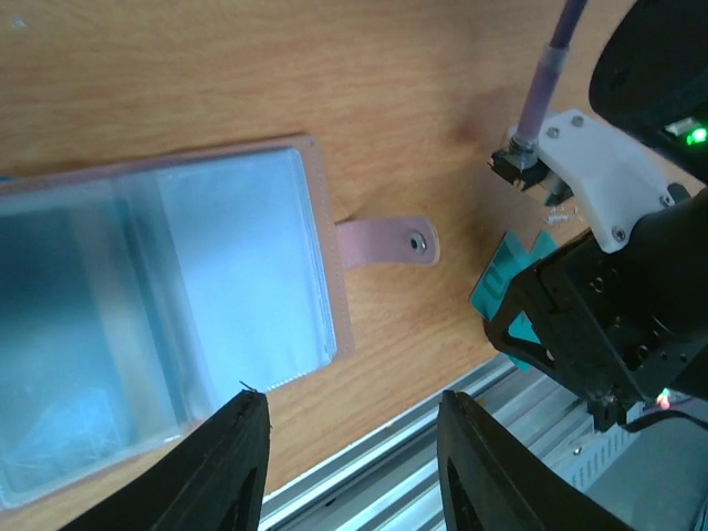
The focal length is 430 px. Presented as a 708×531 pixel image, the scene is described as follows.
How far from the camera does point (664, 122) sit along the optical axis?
0.356 feet

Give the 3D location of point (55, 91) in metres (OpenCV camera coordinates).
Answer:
(-0.094, -0.054, 0.136)

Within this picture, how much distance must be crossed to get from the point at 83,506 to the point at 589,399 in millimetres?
212

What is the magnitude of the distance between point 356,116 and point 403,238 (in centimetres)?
6.1

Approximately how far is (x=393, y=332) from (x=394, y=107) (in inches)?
4.45

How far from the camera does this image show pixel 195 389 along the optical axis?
16.2 cm

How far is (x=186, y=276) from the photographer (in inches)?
6.09

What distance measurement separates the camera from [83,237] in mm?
134

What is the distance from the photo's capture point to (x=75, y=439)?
141 millimetres

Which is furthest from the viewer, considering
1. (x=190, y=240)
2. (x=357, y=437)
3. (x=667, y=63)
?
(x=357, y=437)

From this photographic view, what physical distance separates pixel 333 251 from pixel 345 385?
0.227 feet

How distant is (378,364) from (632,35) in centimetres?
17.0

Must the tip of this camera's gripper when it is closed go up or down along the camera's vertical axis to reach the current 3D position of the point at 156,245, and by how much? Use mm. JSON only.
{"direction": "up", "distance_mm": 40}

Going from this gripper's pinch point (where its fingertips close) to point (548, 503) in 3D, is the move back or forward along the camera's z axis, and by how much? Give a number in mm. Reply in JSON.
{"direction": "back", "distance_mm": 41}

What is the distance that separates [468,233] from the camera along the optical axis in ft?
0.816

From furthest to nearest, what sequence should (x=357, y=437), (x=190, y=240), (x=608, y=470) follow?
(x=608, y=470), (x=357, y=437), (x=190, y=240)

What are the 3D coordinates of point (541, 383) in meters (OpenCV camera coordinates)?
(0.137, 0.087, 0.310)

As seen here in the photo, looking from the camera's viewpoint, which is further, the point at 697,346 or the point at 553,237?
the point at 553,237

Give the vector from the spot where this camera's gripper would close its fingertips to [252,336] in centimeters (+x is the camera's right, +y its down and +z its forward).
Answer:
(-4.0, -0.4, 7.7)

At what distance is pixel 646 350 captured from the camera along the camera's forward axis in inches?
6.96

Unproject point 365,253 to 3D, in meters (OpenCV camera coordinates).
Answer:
(0.007, -0.004, 0.202)

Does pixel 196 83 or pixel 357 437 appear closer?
pixel 196 83

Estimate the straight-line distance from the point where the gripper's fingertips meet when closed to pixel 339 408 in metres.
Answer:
0.126

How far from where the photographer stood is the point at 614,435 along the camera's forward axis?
37.4cm

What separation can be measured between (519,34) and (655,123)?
0.172 metres

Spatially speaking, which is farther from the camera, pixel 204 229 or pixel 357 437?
pixel 357 437

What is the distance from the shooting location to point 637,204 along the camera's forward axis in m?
0.185
